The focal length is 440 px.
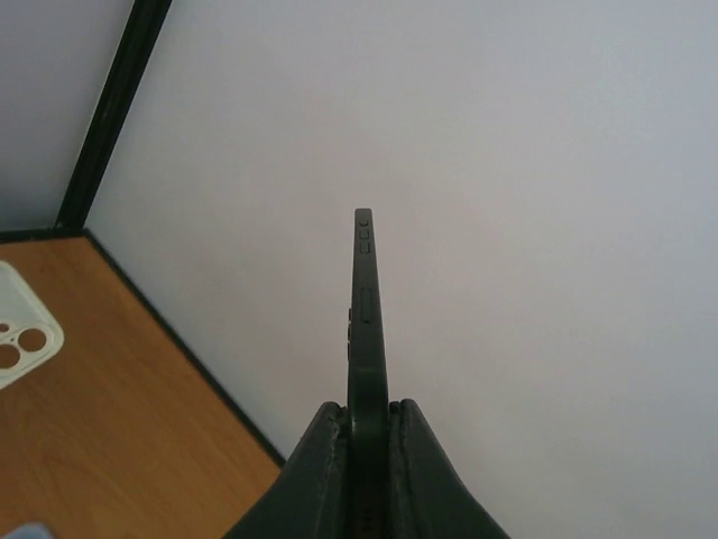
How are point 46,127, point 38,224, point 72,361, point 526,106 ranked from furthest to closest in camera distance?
point 38,224 → point 46,127 → point 72,361 → point 526,106

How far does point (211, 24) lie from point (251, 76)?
0.317 ft

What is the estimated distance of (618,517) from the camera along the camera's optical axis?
430 mm

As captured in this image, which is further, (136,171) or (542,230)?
(136,171)

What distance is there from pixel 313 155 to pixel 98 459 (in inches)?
15.94

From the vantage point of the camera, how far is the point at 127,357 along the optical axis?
57.0 cm

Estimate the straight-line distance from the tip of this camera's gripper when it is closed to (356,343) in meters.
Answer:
0.016

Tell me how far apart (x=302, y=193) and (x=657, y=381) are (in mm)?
417

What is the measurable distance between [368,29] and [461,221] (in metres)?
0.229

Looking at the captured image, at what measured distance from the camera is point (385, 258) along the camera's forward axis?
1.639ft

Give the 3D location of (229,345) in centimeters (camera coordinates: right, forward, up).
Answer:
(-18.5, 62.9, -11.2)

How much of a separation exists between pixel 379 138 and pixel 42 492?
0.480 metres

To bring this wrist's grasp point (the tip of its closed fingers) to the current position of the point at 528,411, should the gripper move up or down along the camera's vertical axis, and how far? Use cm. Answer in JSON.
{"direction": "down", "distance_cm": 11.7}

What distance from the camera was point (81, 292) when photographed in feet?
1.993

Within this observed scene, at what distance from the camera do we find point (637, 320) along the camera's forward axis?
396 millimetres

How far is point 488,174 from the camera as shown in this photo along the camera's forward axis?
0.435m

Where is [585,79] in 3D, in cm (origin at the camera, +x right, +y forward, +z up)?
(20.0, 38.4, 16.6)

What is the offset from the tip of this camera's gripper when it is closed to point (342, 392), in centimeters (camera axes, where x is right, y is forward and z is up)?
(-2.2, 45.9, -12.5)

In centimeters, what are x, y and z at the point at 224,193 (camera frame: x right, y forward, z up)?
(-18.0, 59.2, 9.9)

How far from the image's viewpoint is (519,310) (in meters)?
0.442

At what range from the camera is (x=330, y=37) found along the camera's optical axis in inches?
19.24

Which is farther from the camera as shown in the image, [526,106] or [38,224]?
[38,224]

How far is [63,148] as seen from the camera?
2.132ft

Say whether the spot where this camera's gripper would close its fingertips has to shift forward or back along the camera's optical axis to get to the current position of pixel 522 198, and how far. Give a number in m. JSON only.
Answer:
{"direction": "forward", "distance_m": 0.328}

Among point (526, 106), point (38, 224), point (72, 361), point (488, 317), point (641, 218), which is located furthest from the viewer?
point (38, 224)

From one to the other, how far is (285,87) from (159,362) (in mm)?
397
